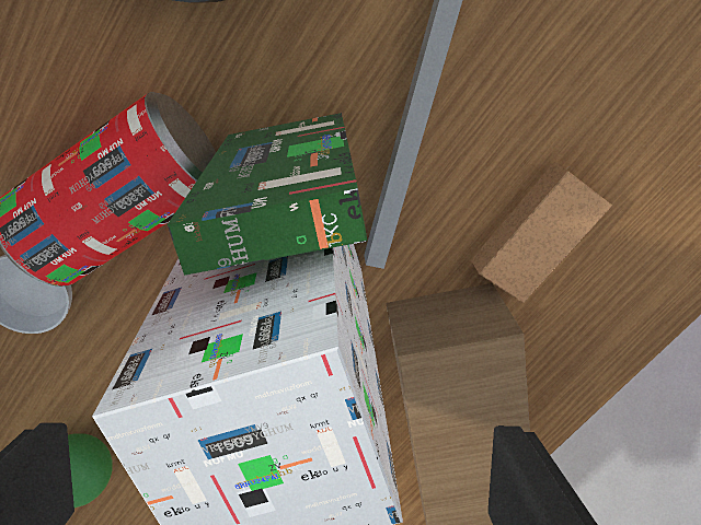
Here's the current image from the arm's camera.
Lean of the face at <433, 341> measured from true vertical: 0°
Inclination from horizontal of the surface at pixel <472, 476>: 0°
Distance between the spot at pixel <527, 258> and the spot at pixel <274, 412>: 25.4 centimetres
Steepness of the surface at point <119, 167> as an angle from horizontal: 17°
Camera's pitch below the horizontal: 65°
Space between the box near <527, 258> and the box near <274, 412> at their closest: 7.9 centimetres
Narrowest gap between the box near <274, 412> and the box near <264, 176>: 0.9 centimetres
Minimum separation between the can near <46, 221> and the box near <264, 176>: 0.4 centimetres
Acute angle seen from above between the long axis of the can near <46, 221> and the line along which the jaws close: 33°
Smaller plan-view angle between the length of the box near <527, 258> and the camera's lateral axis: 55°
